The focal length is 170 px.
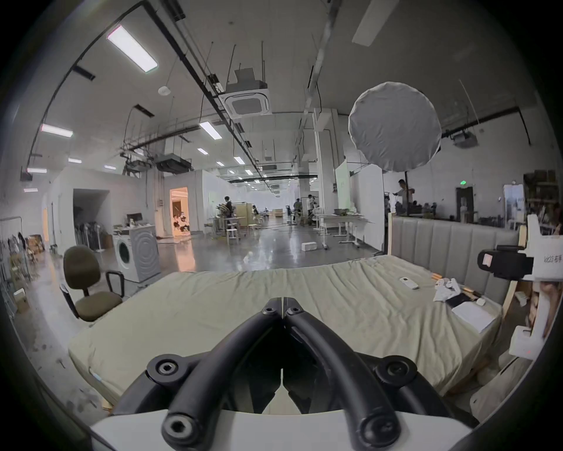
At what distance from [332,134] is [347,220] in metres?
4.26

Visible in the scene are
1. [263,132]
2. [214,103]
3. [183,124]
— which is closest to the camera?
[214,103]

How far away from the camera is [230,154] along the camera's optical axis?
752.4cm

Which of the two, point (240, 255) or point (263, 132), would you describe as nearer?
point (240, 255)

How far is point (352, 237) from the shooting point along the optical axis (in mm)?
4333

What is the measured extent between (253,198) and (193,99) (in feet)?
16.66

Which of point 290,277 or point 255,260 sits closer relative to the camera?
point 290,277

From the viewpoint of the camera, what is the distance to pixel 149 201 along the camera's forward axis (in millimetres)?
5921

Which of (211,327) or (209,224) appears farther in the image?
(209,224)

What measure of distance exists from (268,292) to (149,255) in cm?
241.5

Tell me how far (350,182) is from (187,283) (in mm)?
4561

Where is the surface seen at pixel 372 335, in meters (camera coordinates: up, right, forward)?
(-0.400, 0.331, 0.465)

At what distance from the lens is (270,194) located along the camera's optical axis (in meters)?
7.85

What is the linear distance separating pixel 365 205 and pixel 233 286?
3475 millimetres

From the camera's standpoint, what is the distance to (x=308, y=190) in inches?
304.60

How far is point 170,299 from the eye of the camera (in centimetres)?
77.5

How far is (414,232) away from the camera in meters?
0.99

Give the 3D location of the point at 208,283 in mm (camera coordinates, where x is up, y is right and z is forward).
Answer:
(-396, -505, 1035)

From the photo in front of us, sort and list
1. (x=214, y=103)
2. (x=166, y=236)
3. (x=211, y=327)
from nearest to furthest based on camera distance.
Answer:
1. (x=211, y=327)
2. (x=214, y=103)
3. (x=166, y=236)

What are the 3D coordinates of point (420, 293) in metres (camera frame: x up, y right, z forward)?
(-0.354, 0.730, 0.632)

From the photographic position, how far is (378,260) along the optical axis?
121.5 cm

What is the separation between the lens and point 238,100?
2760mm

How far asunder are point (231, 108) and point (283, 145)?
5452 millimetres
